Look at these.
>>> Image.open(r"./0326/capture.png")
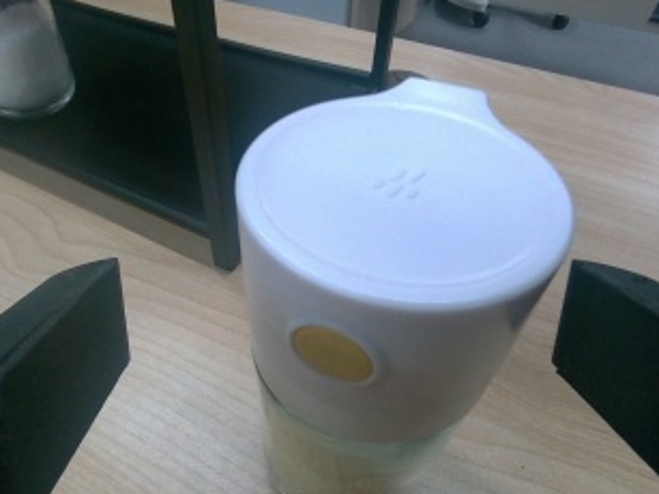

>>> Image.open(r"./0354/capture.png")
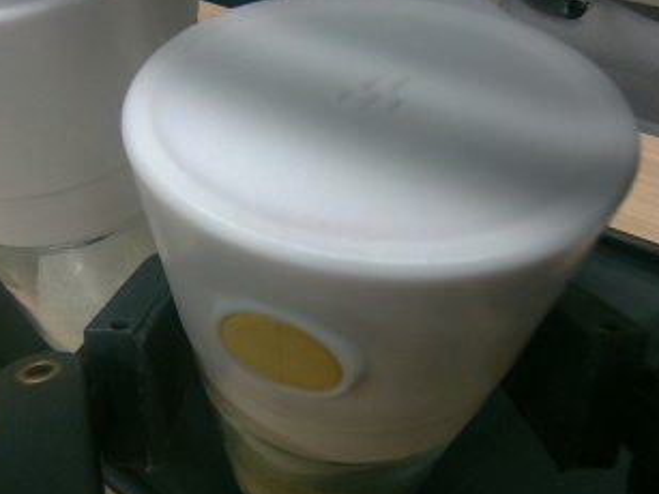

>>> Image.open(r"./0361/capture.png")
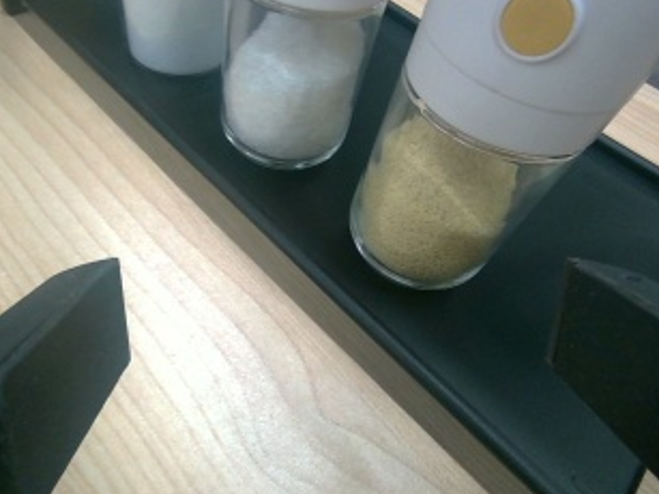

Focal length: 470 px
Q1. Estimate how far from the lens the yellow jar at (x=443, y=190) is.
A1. 6.1 in

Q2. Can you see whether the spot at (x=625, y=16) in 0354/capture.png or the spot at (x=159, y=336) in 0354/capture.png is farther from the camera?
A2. the spot at (x=625, y=16) in 0354/capture.png

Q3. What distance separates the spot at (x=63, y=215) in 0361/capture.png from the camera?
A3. 7.4 in

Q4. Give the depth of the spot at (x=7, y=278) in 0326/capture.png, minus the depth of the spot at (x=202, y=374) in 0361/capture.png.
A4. 3.1 in

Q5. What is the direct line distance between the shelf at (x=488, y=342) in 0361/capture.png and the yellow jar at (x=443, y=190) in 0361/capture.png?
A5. 2.7 in

